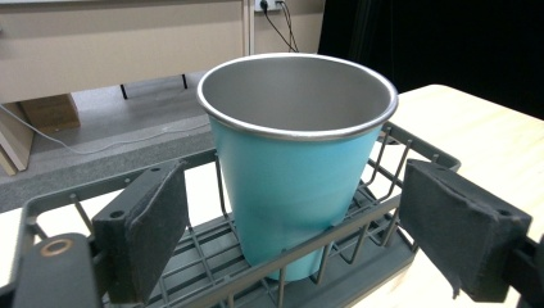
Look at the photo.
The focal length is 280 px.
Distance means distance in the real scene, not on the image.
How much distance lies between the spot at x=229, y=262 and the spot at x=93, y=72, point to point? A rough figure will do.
approx. 1362 mm
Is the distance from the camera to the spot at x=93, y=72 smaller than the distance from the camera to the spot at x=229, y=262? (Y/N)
N
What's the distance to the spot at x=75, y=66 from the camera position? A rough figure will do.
approx. 1182 mm
